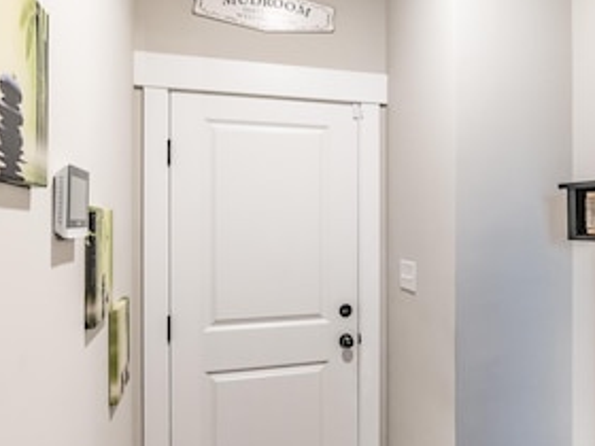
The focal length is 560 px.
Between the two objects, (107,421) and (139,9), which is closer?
(107,421)

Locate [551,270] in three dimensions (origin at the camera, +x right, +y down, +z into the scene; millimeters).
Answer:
(985, 185, 1995)

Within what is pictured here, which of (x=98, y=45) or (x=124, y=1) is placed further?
(x=124, y=1)

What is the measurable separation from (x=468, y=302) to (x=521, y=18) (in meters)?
1.10

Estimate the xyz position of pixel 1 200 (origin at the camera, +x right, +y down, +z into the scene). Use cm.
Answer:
(-43, -4, 95)

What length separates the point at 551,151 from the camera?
78.6 inches

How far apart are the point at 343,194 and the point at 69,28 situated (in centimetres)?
153

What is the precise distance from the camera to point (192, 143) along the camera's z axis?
8.58 feet

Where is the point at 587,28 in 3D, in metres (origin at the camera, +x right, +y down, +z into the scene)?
(1.11, -0.75, 1.94)

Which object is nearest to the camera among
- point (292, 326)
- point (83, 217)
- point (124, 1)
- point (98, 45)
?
point (83, 217)

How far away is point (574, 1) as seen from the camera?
6.58ft

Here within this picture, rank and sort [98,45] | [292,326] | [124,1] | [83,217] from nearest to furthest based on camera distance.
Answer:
[83,217], [98,45], [124,1], [292,326]

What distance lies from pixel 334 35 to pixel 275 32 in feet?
0.93

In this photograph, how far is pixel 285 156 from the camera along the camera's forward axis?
266 centimetres

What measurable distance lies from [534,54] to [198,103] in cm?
147

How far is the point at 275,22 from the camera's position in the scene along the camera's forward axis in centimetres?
265

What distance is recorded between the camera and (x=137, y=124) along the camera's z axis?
8.50 feet

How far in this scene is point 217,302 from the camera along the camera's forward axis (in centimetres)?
265

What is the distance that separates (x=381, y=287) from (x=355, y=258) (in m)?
0.20

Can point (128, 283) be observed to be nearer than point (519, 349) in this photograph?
No

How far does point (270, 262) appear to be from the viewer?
8.77ft

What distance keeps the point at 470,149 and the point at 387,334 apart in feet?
3.80

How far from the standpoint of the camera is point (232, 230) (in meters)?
2.65
